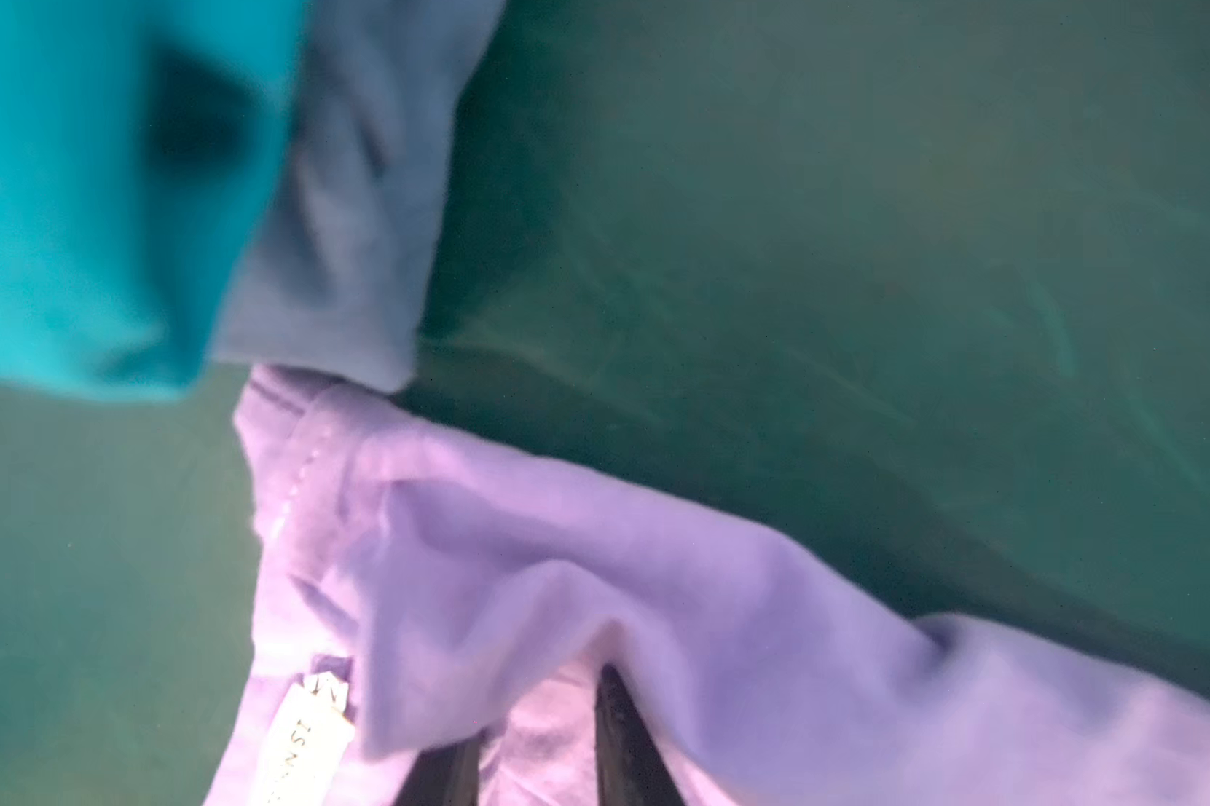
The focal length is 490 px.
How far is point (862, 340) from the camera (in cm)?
8.1
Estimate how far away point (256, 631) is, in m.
0.107
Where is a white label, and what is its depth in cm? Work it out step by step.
Pixel: (311, 731)
Endpoints: (269, 729), (339, 761)
Size in pixels = √((339 - 269)² + (761 - 729)²) = 77 px
Physical size ≈ 1.8 cm
Depth = focal length × physical size / size in pixels = 490 × 1.8 / 77 = 11.5 cm
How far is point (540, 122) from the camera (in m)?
0.084
